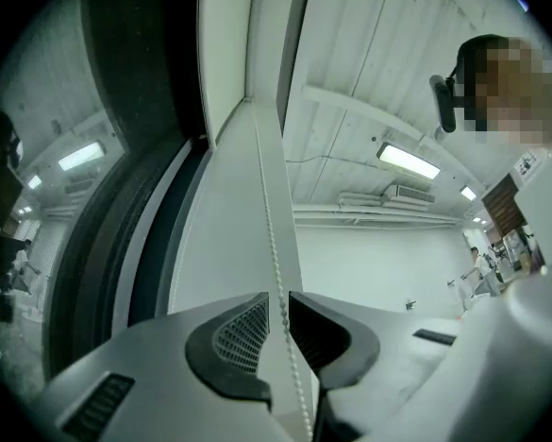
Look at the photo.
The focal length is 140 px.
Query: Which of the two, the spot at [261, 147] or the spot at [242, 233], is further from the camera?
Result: The spot at [261, 147].
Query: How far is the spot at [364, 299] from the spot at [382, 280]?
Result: 56.5cm.
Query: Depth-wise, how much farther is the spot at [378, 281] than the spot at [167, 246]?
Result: 190.4cm.
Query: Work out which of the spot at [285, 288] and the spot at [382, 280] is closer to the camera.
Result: The spot at [285, 288].
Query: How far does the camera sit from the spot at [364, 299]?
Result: 196.1cm.
